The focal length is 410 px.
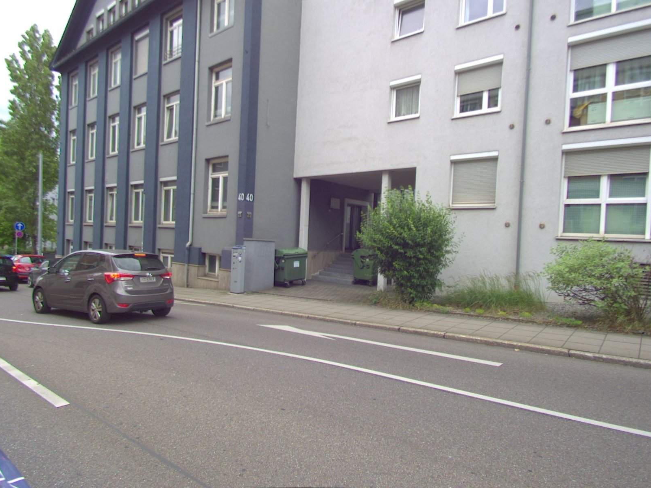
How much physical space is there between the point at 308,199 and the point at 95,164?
14.6m

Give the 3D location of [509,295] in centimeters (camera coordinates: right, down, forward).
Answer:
(447, 121, 1014)

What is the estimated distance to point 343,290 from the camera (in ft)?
48.5

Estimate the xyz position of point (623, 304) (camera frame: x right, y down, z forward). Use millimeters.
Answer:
(5810, 1153, 8236)

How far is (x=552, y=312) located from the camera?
9.58m

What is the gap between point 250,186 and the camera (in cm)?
1500

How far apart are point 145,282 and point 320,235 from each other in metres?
11.1

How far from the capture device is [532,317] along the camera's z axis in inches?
359

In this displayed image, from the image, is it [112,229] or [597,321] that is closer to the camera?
[597,321]

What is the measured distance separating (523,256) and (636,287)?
3477mm

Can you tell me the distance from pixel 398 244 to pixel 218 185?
10455mm

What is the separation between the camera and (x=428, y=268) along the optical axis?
10.6 meters

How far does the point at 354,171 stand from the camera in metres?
15.0

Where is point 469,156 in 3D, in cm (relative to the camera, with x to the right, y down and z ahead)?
(432, -255, 1245)

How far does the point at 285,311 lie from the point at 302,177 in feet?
24.4

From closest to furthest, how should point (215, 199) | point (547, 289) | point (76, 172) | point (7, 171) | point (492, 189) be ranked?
point (547, 289) → point (492, 189) → point (215, 199) → point (76, 172) → point (7, 171)

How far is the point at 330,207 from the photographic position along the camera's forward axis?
1897 cm

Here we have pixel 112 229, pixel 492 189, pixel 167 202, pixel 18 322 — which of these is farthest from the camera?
pixel 112 229

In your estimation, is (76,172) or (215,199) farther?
(76,172)

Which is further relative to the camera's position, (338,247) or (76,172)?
(76,172)

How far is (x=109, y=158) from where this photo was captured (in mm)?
22333

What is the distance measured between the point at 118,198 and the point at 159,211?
3925 millimetres

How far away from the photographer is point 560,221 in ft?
36.3
